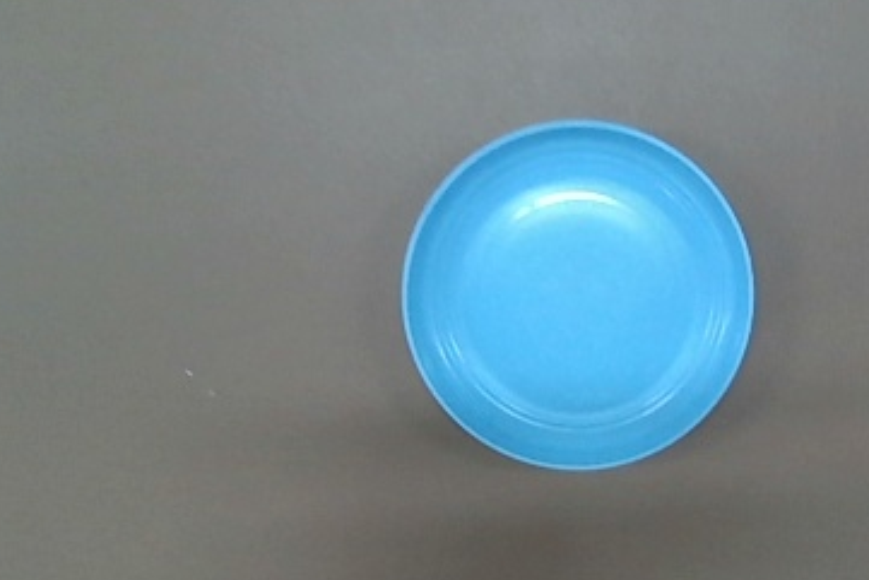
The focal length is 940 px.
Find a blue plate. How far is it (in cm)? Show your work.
Position in the image: (578, 270)
Endpoints: (403, 294), (752, 294)
Apparent size = 752 - 403 = 349 px
Real size: about 19.5 cm
Distance = focal length * real size / apparent size = 940 * 19.5 / 349 = 52.5 cm
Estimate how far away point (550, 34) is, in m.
0.52
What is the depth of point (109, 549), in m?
0.58
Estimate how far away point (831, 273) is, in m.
0.54
